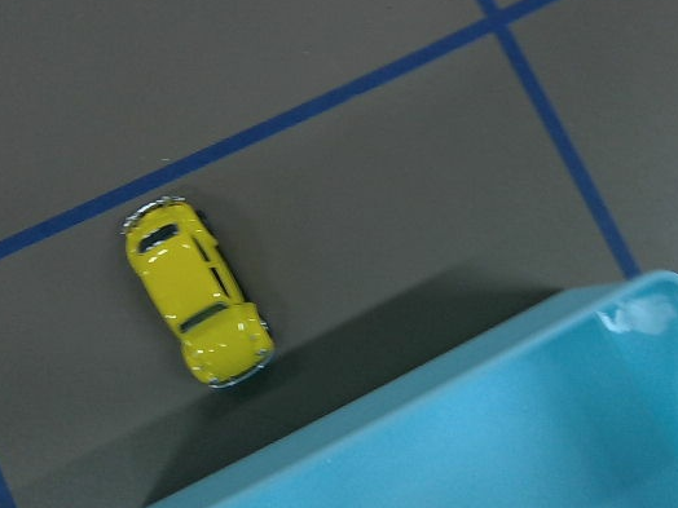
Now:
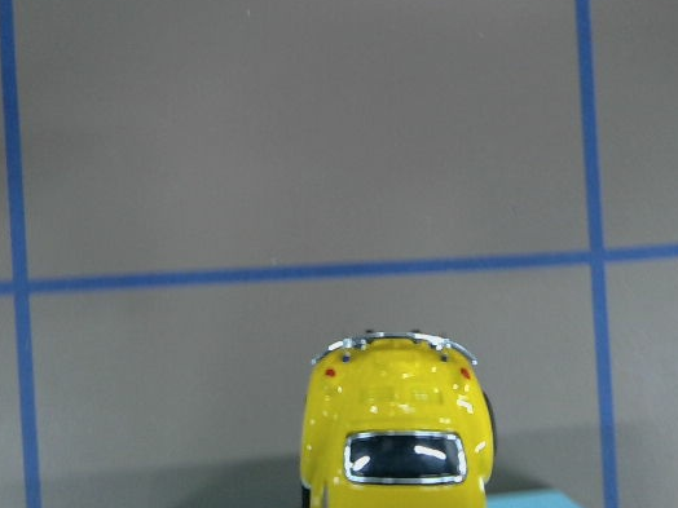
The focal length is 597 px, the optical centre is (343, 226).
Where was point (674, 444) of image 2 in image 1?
out of view
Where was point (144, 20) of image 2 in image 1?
out of view
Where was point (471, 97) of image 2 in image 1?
out of view
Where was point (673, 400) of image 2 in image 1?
out of view
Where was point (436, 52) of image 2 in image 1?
out of view
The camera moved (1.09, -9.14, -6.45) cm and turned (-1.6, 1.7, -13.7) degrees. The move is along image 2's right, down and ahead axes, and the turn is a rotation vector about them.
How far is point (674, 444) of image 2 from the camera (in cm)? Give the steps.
Match in image 1: out of view, so can't triangulate
Estimated depth ≈ 42.9 cm
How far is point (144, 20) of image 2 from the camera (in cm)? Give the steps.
Match in image 1: out of view, so can't triangulate
Estimated depth ≈ 41.3 cm
